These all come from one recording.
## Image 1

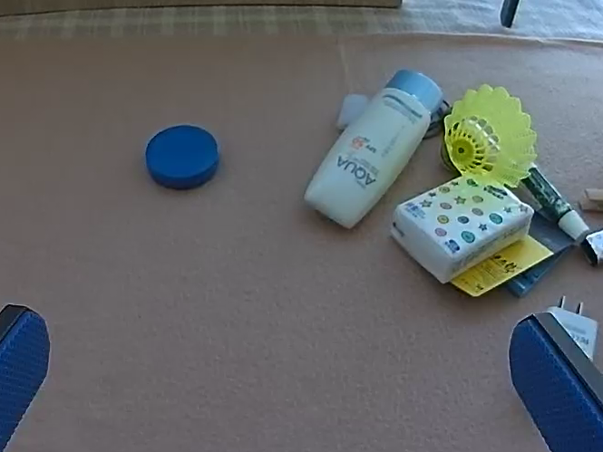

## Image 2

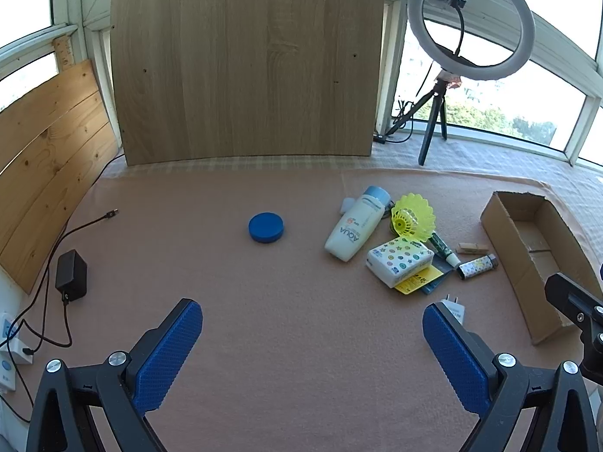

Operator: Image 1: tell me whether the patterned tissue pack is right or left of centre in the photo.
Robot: right
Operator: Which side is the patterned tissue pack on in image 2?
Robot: right
